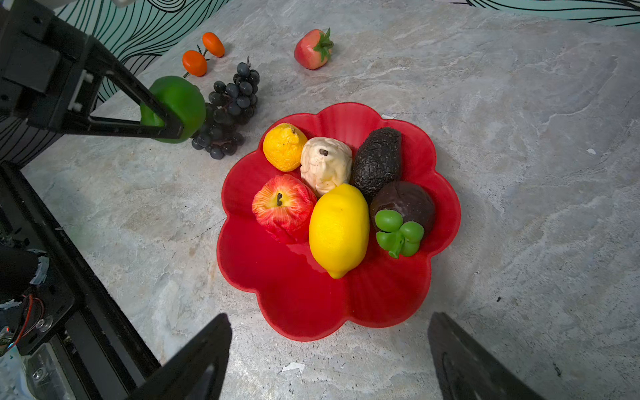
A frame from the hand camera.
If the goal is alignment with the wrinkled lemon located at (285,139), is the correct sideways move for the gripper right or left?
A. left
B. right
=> A
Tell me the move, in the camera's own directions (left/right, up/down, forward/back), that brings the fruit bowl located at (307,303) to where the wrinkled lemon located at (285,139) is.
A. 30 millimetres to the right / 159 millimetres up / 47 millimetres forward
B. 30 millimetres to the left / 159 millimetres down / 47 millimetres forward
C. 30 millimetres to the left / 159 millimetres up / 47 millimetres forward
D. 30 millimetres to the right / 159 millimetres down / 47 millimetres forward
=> C
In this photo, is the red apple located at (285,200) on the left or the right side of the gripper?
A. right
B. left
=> B
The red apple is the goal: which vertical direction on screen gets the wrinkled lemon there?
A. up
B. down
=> B
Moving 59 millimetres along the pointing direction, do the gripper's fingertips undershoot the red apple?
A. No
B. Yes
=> B
